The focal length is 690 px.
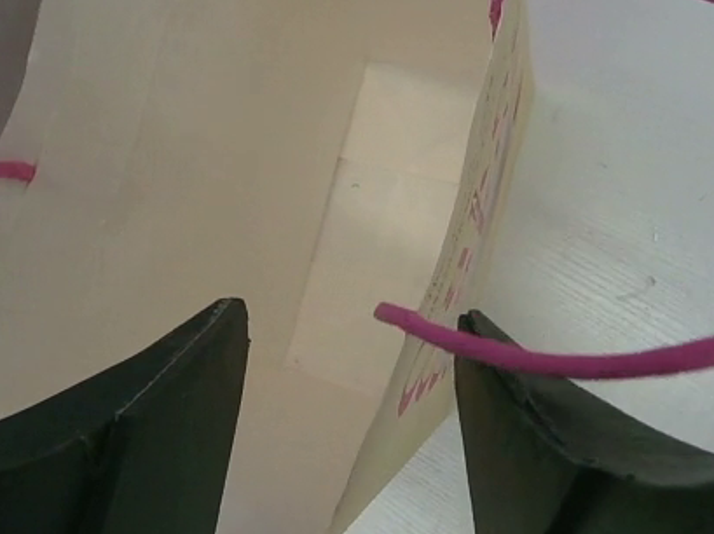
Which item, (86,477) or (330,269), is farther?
(330,269)

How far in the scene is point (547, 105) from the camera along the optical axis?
1.355 feet

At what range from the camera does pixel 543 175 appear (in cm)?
41.0

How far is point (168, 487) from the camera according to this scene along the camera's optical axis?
10.1 cm

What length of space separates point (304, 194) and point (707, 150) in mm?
235

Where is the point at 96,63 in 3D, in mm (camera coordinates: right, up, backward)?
(-82, 64, -216)

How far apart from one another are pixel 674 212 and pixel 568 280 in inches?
2.81

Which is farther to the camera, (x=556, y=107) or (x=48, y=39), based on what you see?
(x=556, y=107)

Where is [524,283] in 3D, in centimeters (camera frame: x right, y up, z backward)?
(10.0, -1.0, -40.7)

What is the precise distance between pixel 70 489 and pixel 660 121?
39.8cm

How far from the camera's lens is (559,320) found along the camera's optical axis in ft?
1.31

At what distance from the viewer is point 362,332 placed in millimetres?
431

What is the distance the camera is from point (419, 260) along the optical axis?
1.400 feet

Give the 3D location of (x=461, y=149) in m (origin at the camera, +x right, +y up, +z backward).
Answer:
(0.065, 0.074, -0.424)

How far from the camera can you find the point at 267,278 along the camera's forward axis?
39.3cm

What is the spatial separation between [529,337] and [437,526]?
12.4cm

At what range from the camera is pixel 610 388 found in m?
0.39

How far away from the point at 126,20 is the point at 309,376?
0.27 m

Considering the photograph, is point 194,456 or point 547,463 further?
point 194,456

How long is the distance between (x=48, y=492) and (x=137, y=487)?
24 millimetres

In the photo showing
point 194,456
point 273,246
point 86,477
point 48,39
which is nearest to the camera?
point 86,477

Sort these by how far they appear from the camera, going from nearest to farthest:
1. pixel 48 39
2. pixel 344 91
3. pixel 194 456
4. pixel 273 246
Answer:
pixel 194 456 < pixel 48 39 < pixel 273 246 < pixel 344 91

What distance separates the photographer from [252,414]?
1.475 feet
